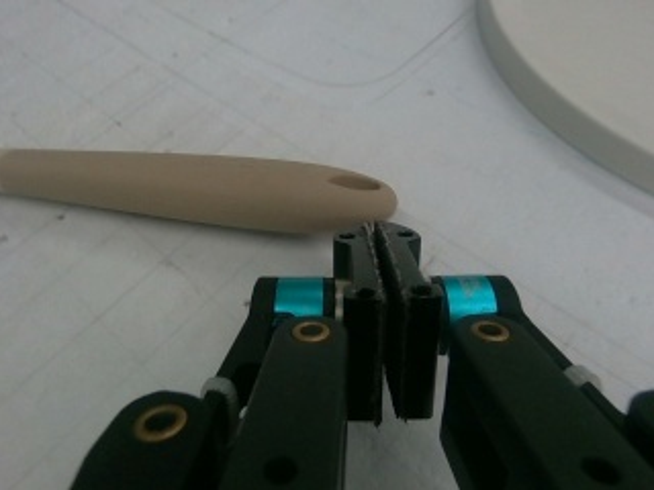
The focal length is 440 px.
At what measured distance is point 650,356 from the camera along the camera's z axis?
0.106 m

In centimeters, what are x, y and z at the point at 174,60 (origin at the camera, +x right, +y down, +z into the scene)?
(-6.0, -7.3, 17.4)

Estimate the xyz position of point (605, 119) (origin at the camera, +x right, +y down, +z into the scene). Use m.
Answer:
(0.083, -0.037, 0.131)

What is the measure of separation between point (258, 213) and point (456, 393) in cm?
7.1

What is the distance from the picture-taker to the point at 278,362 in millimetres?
63

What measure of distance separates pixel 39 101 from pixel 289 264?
0.122 meters

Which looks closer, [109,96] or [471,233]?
[471,233]

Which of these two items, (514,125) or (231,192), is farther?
(514,125)

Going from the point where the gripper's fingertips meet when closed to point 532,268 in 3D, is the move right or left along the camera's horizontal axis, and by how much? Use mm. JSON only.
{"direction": "right", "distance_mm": 47}

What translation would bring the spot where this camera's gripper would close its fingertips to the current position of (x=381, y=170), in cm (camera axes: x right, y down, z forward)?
(0.8, -3.2, 2.7)

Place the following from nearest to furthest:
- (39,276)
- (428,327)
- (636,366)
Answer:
(428,327)
(636,366)
(39,276)

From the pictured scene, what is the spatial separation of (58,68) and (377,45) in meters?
0.127

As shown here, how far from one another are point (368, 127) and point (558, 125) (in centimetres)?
6.1

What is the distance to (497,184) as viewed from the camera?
0.442 feet

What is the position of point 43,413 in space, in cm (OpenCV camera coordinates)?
(-6.8, 4.1, 10.6)

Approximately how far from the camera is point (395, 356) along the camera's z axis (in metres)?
0.080

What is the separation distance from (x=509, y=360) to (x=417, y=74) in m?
0.127

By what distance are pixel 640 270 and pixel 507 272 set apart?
3.5 cm

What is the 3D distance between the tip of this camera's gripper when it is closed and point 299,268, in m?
0.018

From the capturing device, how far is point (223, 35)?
181 millimetres

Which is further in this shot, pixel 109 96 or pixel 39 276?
pixel 109 96

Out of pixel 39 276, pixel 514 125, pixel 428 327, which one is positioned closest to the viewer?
pixel 428 327

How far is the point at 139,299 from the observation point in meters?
0.120

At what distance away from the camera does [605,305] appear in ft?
0.371

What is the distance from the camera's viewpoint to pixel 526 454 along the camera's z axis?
0.163 feet

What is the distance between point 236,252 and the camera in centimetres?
12.7

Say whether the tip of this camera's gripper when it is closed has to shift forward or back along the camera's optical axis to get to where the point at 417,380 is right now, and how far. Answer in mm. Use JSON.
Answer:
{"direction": "back", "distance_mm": 35}
